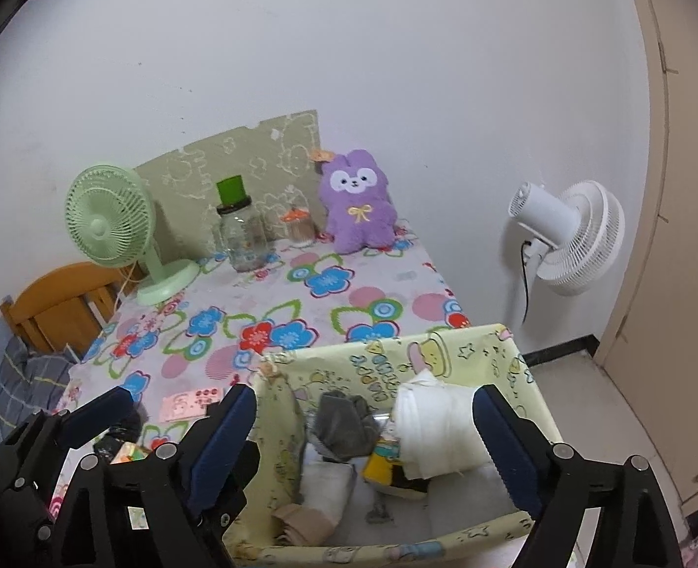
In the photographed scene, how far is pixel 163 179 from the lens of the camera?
597mm

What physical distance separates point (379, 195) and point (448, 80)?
1.073 ft

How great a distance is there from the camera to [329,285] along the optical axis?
19.11 inches

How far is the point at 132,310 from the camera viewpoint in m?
0.546

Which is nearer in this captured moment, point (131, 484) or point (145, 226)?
point (131, 484)

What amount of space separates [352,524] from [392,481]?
0.167ft

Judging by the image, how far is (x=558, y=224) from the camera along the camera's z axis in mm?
526

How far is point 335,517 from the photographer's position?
0.161 meters

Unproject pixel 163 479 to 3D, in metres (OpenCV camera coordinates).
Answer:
(-0.049, 0.048, 0.055)

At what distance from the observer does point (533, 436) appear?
0.227ft

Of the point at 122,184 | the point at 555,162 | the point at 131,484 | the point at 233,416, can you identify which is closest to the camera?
the point at 131,484

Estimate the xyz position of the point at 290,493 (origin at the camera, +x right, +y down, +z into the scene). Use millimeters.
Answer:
(-46, 155, 184)

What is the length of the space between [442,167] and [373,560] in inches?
27.93

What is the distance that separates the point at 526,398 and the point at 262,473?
0.585 feet

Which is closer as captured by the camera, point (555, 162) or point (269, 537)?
point (269, 537)

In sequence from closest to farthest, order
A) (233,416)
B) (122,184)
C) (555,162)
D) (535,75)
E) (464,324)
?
(233,416) → (464,324) → (122,184) → (535,75) → (555,162)

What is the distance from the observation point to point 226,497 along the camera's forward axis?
0.071m

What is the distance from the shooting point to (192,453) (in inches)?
2.60

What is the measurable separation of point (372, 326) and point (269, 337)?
0.460 ft

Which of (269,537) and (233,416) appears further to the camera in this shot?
(269,537)

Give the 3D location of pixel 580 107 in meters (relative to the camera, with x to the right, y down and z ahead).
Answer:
(0.617, -0.501, 0.539)

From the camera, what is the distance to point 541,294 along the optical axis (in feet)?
2.876

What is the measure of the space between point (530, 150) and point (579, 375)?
961 mm
